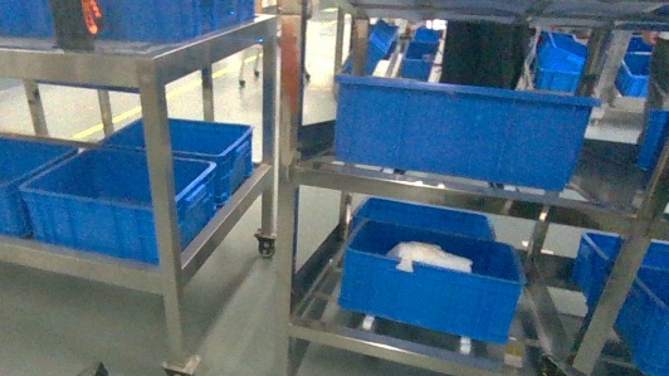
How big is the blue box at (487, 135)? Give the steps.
Physical span ≈ 45.2 cm
Edges: (337, 120), (580, 145)
Span in the image = √((580 - 337)² + (145 - 120)²) = 244 px
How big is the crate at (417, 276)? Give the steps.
Physical span ≈ 40.4 cm
Edges: (345, 261), (518, 297)
Span in the image = √((518 - 345)² + (297 - 261)²) = 177 px
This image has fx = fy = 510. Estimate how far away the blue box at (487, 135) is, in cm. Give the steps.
Distance = focal length × physical span / span in the image = 510 × 45.2 / 244 = 94.5 cm
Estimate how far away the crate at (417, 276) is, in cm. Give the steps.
Distance = focal length × physical span / span in the image = 510 × 40.4 / 177 = 116.4 cm
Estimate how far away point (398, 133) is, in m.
1.015
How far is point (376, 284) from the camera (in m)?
1.265
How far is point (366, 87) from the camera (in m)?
1.010
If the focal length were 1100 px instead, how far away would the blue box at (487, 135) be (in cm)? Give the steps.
Distance = focal length × physical span / span in the image = 1100 × 45.2 / 244 = 203.8 cm
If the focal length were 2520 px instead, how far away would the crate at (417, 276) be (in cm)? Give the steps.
Distance = focal length × physical span / span in the image = 2520 × 40.4 / 177 = 575.2 cm
